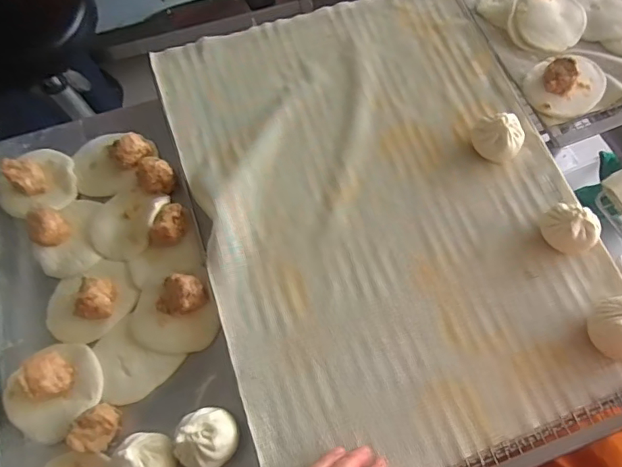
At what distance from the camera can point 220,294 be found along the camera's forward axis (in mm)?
503

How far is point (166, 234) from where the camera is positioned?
546 mm

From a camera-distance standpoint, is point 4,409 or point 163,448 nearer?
point 163,448

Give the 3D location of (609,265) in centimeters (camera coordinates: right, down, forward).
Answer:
(31.2, 3.2, 45.3)

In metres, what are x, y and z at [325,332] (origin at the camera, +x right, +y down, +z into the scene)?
(0.018, 0.099, 0.475)

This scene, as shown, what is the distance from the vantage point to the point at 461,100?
58.2 centimetres

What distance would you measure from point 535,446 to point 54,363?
0.453 metres

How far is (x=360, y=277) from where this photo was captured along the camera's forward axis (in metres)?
0.494

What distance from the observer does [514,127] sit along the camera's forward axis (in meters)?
0.509

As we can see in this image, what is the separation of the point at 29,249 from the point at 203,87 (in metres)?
0.266

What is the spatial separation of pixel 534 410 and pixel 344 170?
12.71 inches

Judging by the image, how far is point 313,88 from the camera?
61.8 centimetres

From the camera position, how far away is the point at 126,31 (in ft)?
5.576

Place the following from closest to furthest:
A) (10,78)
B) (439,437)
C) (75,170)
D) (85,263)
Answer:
(439,437), (85,263), (75,170), (10,78)

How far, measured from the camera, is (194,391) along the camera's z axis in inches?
19.39

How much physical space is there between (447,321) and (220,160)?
30.7 cm

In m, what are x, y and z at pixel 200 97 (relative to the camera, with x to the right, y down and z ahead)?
(-0.122, -0.158, 0.632)

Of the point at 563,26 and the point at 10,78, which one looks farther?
the point at 10,78

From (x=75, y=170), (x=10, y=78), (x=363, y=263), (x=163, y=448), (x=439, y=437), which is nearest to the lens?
(x=439, y=437)

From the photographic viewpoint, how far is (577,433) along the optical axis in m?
0.391

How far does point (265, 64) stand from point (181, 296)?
0.310 meters

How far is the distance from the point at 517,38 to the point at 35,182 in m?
0.595

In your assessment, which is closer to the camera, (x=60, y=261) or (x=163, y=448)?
(x=163, y=448)
